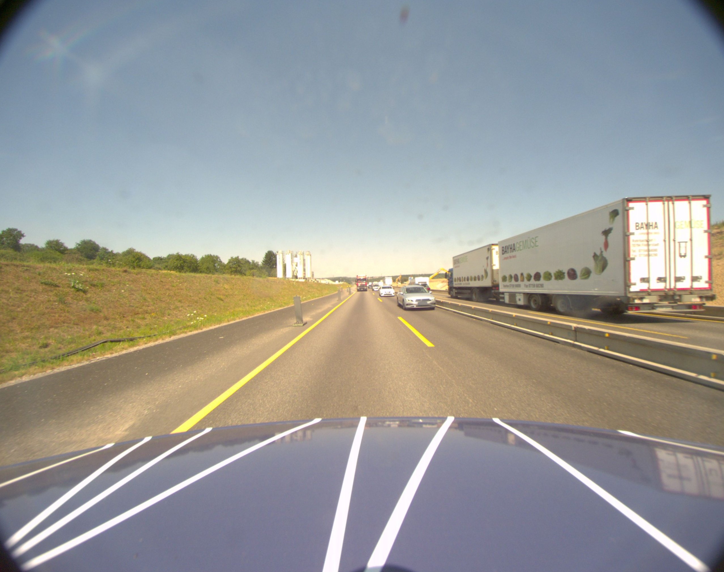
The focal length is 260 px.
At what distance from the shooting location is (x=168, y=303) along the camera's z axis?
14.8 metres

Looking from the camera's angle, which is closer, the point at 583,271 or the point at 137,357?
the point at 137,357

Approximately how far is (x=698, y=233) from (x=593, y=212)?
2.57 m

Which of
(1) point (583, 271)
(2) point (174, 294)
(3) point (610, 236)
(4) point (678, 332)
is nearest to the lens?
(4) point (678, 332)

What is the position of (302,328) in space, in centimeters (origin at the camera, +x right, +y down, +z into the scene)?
(-236, 169, 1023)

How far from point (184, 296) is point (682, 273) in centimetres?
2274

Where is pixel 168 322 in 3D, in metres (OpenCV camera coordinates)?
(-9.41, 1.80, 12.58)

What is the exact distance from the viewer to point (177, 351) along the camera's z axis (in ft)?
24.1

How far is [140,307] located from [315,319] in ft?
28.7

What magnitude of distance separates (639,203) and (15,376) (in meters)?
16.7

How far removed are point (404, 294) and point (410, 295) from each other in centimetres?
46

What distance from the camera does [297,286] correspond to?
4686 cm

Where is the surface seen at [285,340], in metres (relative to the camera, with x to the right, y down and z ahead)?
(-2.48, 1.76, 8.35)

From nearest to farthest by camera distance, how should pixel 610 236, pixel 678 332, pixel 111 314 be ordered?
pixel 678 332, pixel 610 236, pixel 111 314

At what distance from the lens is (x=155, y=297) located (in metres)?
14.7

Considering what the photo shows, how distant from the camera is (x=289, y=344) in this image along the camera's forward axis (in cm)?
767

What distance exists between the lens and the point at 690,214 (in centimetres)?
727

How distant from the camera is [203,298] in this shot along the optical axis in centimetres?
1824

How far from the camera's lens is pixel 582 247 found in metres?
9.70

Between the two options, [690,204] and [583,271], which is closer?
[690,204]

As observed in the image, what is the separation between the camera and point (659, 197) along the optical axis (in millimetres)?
7183

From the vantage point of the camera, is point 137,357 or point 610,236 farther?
point 610,236

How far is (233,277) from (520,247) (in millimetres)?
25806
